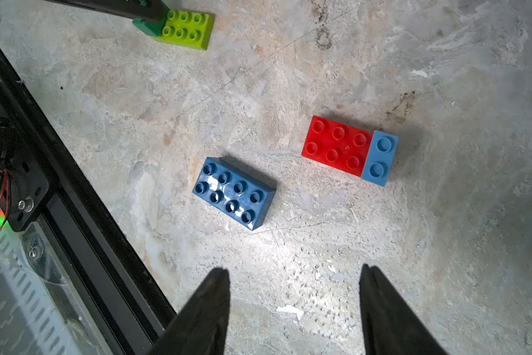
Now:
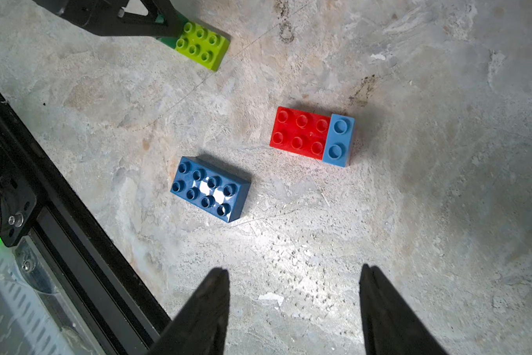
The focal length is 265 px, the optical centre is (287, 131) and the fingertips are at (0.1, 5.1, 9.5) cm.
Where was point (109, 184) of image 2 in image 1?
[125, 176]
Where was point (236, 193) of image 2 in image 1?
[262, 201]
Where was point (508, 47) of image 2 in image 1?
out of view
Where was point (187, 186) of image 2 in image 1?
[210, 189]
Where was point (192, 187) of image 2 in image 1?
[216, 190]
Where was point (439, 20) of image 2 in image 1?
[487, 42]
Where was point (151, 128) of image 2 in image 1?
[173, 124]
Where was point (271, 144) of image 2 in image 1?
[303, 154]
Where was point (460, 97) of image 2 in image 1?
[505, 123]
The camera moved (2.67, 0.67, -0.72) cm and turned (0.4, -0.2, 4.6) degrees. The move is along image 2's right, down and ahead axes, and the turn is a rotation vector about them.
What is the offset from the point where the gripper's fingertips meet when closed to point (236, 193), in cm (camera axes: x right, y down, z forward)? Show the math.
Same point in image 1: (262, 201)
Lens distortion: small
Without the rotation = (262, 201) rotated by (-0.4, 0.2, -4.6) degrees = (269, 205)
Disparity in x = 269 - 236 = 33 px
Pixels from centre = 269 - 287 = -18 px
Depth = (focal length * move right - pixels from centre * move ahead) / disparity = (265 * 2.67 - (-18) * (-0.72)) / 33 = (707.55 - 12.96) / 33 = 694.59 / 33 = 21.0 cm
Right of the camera ≈ -4.1 cm
Down from the camera ≈ 4.7 cm
Offset = (right, down, depth) - fingertips = (-4.1, 4.7, 21.0) - (0.1, 5.1, 9.5) = (-4.2, -0.4, 11.5) cm
Would the fingertips close on that exact spot? no
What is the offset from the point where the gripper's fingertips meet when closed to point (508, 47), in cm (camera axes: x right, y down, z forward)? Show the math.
Same point in image 1: out of view, so can't triangulate
Depth ≈ 18.4 cm
Right of the camera ≈ 15.3 cm
Down from the camera ≈ -5.4 cm
Offset = (right, down, depth) - fingertips = (15.3, -5.4, 18.4) - (0.1, 5.1, 9.5) = (15.2, -10.5, 8.9) cm
Would the fingertips close on that exact spot? no
